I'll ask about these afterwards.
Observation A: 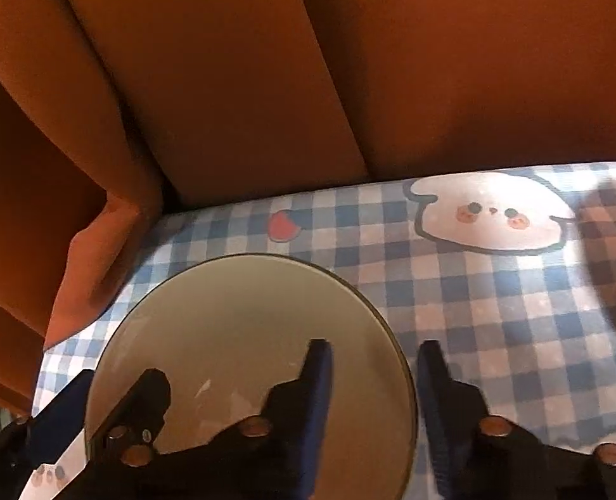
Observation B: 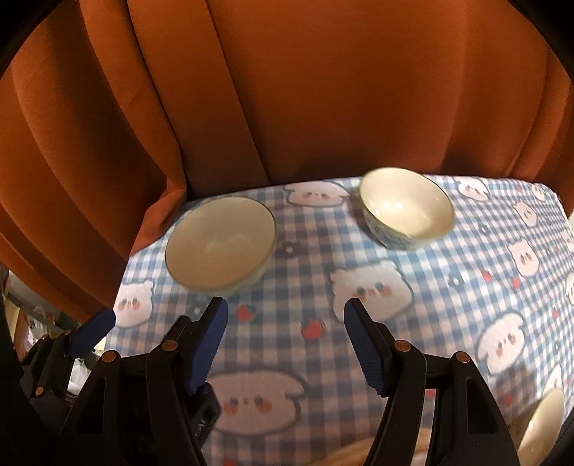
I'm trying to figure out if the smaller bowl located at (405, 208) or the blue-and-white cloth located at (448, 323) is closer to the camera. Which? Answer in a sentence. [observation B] The nearer to the camera, of the smaller bowl located at (405, 208) and the blue-and-white cloth located at (448, 323), is the blue-and-white cloth.
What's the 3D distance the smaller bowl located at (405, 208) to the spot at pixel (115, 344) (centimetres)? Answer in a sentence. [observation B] In the real scene, the smaller bowl located at (405, 208) and the spot at pixel (115, 344) are separated by 46.0 cm, point to point.
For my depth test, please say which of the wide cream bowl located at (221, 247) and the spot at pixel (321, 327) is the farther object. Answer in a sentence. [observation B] Of the wide cream bowl located at (221, 247) and the spot at pixel (321, 327), the one farther from the camera is the wide cream bowl located at (221, 247).
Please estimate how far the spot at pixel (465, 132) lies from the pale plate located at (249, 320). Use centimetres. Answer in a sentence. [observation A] The spot at pixel (465, 132) and the pale plate located at (249, 320) are 16.7 cm apart.
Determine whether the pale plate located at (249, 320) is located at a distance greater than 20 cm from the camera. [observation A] No.
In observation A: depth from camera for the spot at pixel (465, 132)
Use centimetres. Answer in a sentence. The distance between the lens and the spot at pixel (465, 132) is 21.6 cm.
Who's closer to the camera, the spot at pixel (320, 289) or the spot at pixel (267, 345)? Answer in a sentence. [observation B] From the camera's viewpoint, the closer of the spot at pixel (320, 289) and the spot at pixel (267, 345) is the spot at pixel (267, 345).
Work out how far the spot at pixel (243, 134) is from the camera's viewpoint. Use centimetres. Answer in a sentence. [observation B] The depth of the spot at pixel (243, 134) is 28.0 cm.
